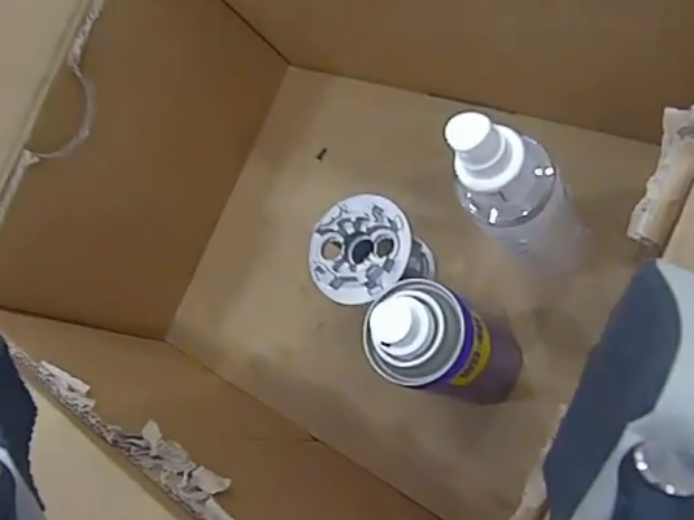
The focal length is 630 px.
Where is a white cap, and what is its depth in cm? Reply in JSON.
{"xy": [470, 136], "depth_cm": 21.1}
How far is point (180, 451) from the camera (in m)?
0.264
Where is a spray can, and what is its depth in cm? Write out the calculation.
Position in the image: (427, 341)
Edge pixels: (432, 392), (454, 291)
Size in the image = √((454 − 432)² + (392 − 291)²) = 103 px
Real size ≈ 4.0 cm
Distance from the camera = focal length × real size / size in the image = 630 × 4.0 / 103 = 24.5 cm
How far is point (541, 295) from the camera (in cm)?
31.9
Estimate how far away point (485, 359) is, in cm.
27.5
